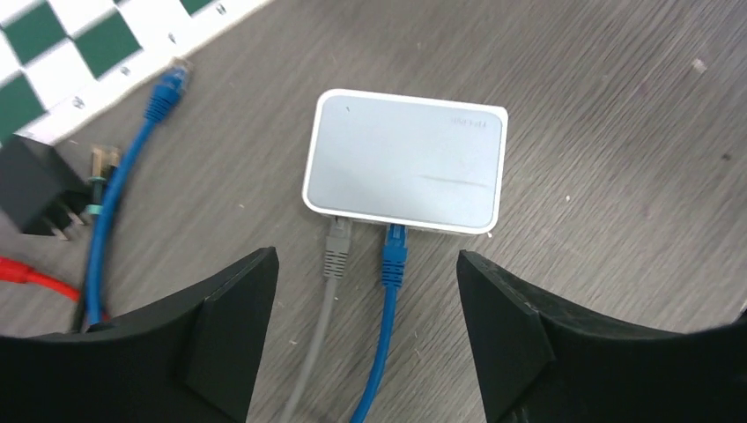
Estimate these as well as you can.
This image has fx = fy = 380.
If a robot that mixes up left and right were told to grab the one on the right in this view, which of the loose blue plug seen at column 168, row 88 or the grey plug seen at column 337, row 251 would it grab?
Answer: The loose blue plug
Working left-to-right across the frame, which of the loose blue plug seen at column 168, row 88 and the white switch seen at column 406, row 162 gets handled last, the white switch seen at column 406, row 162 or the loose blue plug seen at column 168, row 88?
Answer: The white switch
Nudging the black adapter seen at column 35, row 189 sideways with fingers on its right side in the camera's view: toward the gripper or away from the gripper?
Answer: Away from the gripper
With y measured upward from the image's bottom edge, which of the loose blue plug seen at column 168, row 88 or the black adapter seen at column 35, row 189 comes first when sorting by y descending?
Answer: The loose blue plug
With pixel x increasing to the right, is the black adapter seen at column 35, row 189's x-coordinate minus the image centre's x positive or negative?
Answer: Negative
